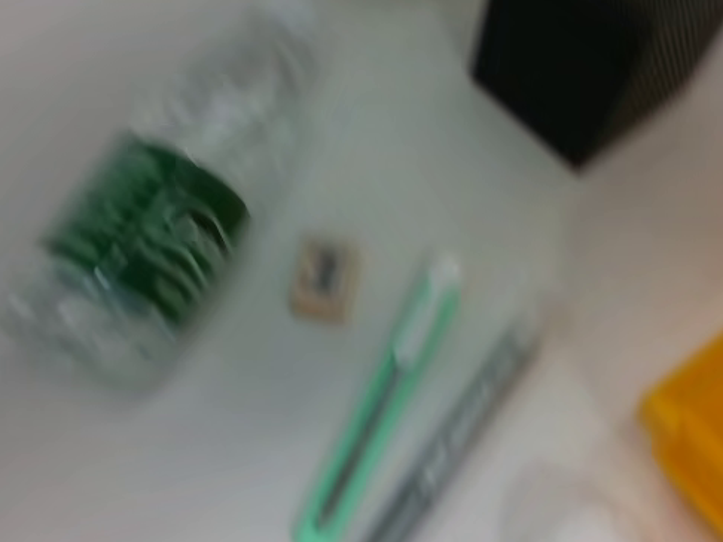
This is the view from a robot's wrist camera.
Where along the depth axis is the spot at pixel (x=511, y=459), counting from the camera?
About 33.7 centimetres.
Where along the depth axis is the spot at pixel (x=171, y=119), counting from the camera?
About 39.0 centimetres.
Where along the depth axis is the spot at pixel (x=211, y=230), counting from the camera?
About 32.9 centimetres.
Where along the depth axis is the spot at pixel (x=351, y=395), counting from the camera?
About 34.6 centimetres.
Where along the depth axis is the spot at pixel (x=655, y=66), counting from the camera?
About 33.8 centimetres.
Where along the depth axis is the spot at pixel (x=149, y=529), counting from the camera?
About 32.8 centimetres.
